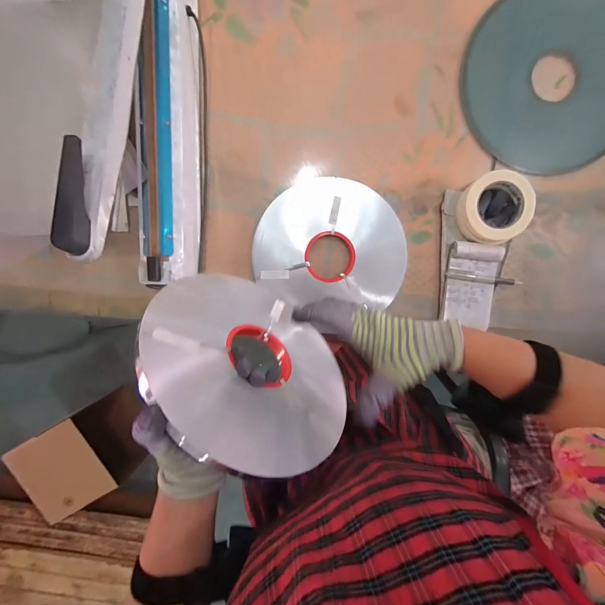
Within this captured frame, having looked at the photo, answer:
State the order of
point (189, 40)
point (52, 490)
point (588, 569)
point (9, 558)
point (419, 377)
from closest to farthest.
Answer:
point (588, 569)
point (419, 377)
point (189, 40)
point (52, 490)
point (9, 558)

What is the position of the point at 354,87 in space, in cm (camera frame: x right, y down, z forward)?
(9.1, -37.7, 51.8)

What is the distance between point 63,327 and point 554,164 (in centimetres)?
167.9

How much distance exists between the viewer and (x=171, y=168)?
0.461m

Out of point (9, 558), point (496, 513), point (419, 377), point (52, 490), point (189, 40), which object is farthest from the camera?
point (9, 558)

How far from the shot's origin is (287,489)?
399 millimetres

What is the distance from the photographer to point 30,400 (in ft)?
4.228

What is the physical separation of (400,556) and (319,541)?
63mm

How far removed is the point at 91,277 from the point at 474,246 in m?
0.708

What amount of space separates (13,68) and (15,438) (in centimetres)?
150.1

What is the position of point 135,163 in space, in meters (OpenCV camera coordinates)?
(-0.263, -0.220, 0.466)

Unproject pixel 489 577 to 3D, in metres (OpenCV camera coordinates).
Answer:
(0.102, 0.150, 0.161)

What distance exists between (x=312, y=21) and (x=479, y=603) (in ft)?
2.381

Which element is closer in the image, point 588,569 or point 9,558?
point 588,569

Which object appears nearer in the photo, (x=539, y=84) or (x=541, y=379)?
(x=541, y=379)

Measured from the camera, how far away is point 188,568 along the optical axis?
280mm

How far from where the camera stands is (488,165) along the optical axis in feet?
1.733

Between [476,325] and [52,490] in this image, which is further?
[52,490]

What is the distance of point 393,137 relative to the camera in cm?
53.7

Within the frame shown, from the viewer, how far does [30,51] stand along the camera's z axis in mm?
430

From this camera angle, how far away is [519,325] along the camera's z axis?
0.559 m

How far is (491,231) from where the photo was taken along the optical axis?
20.36 inches

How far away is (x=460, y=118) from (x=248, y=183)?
0.398 meters
